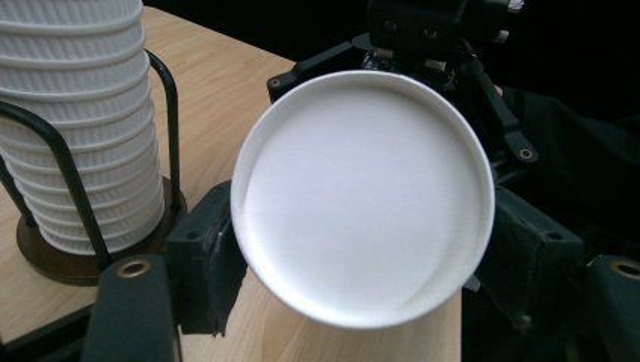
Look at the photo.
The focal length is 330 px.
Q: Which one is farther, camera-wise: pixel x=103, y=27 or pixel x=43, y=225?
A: pixel x=43, y=225
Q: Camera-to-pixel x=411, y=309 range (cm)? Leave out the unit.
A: 7.0
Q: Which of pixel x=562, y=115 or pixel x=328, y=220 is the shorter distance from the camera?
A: pixel x=328, y=220
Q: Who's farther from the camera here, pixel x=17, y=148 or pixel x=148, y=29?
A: pixel x=148, y=29
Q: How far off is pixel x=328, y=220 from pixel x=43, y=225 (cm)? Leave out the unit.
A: 21.9
